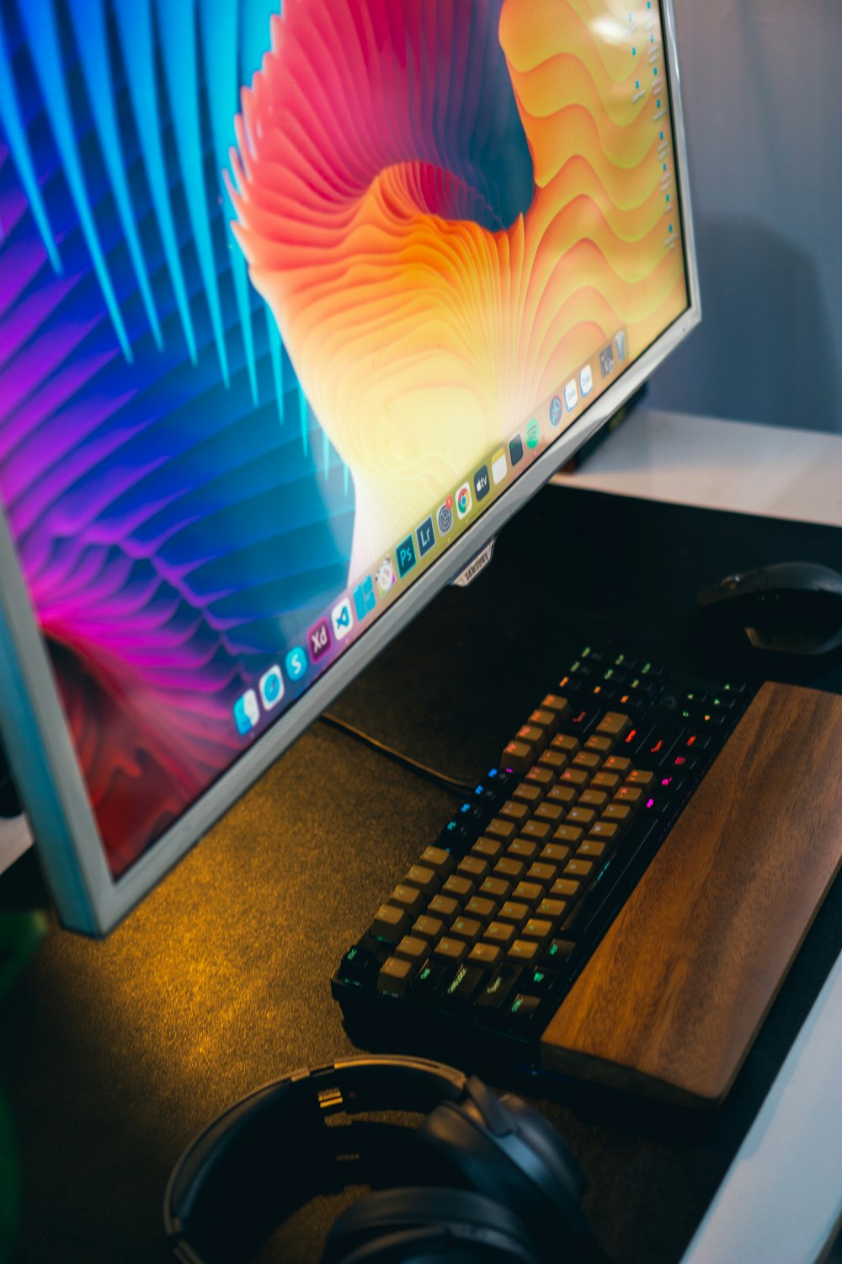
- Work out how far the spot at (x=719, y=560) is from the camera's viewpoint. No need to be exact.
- 1.5 m
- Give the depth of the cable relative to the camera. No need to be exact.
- 1.3 m
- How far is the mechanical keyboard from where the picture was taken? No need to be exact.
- 1.2 m
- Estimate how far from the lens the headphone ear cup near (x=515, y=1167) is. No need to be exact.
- 1.0 m
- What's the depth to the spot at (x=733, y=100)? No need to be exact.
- 1.7 m
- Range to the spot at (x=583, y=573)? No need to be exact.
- 1.5 m
